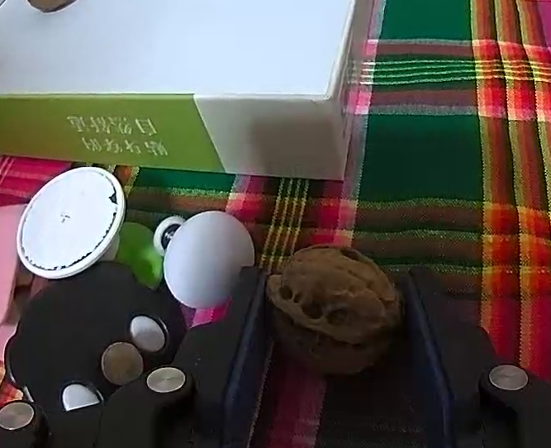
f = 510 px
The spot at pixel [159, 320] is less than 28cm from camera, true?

yes

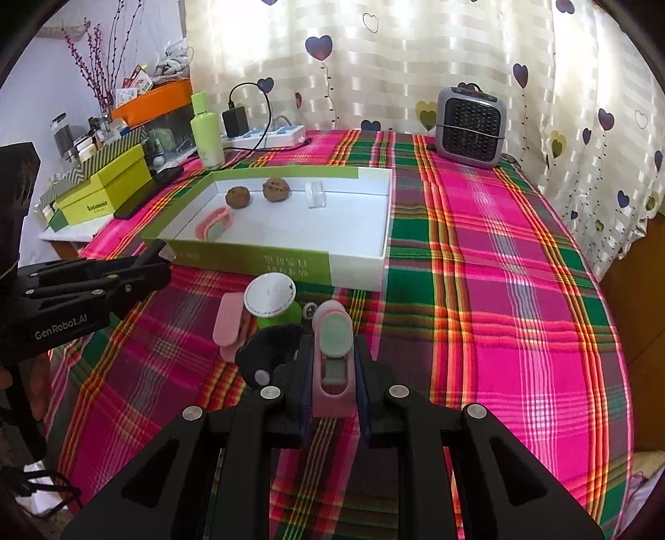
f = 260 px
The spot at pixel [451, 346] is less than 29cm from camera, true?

yes

